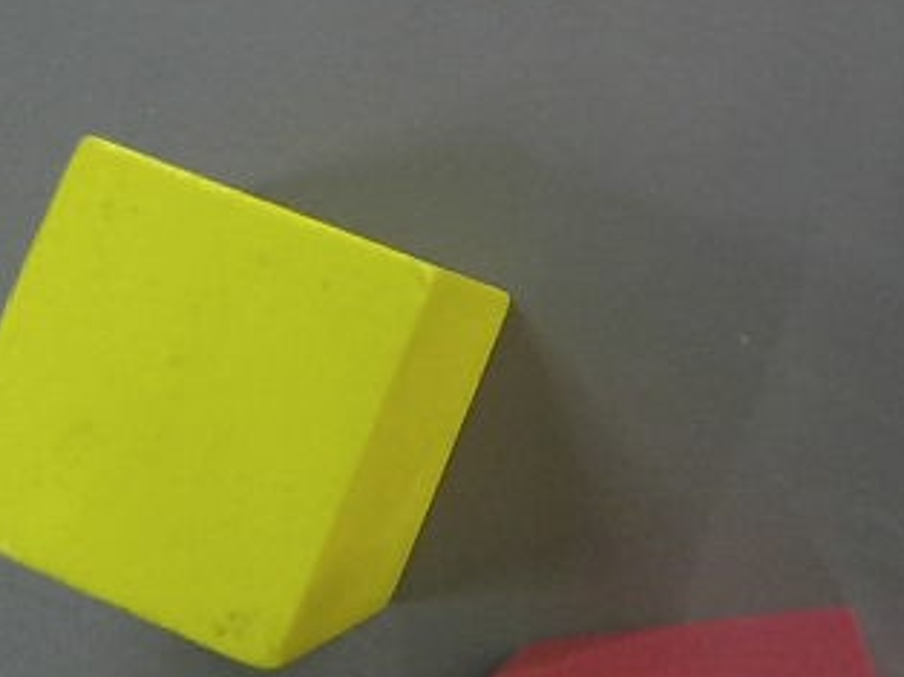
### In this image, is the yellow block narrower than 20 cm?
yes

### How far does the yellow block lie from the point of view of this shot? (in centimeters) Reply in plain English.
About 15.7 cm.

